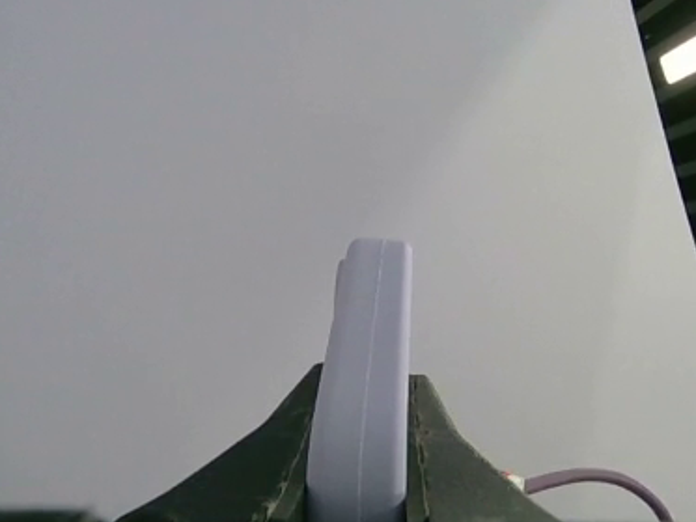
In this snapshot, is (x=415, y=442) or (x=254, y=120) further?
(x=254, y=120)

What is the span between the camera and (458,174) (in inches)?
34.59

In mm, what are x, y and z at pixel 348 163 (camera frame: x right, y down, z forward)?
(1, -112, 855)

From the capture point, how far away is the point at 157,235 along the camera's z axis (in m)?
0.81

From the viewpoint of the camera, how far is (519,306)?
2.910 feet

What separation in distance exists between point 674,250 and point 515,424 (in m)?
0.31

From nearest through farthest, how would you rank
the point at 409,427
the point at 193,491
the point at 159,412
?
the point at 193,491 < the point at 409,427 < the point at 159,412

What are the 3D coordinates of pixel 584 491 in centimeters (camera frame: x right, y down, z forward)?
(30.0, 29.1, 89.3)

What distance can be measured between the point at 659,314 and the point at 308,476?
926mm

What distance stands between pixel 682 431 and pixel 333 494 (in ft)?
3.14

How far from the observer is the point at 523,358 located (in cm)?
88.5

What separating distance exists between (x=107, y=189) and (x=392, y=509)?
768 millimetres

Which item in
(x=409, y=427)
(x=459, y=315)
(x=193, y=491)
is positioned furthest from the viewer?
(x=459, y=315)

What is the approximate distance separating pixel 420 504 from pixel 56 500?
79.6cm

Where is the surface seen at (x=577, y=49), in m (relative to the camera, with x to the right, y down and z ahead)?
(0.288, -0.264, 0.913)

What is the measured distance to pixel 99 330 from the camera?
2.604 ft

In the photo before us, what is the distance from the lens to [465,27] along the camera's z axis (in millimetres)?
887

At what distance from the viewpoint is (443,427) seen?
4.21 inches

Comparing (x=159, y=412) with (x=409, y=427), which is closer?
(x=409, y=427)

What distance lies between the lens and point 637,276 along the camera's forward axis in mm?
918

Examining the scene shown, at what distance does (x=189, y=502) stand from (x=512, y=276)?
83.6 cm

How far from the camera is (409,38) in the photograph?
874mm

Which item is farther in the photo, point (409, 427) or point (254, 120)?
point (254, 120)
